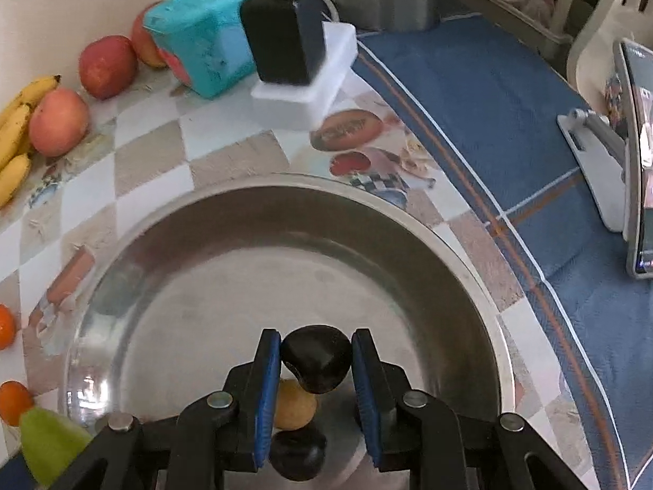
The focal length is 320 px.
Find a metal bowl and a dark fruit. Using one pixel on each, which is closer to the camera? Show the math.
Metal bowl: at (238, 258), depth ~ 18.3 cm
Dark fruit: at (318, 351), depth ~ 11.2 cm
Depths: 11.2 < 18.3
Answer: dark fruit
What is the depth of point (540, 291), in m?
0.154
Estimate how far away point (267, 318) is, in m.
0.171
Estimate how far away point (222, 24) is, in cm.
19.3
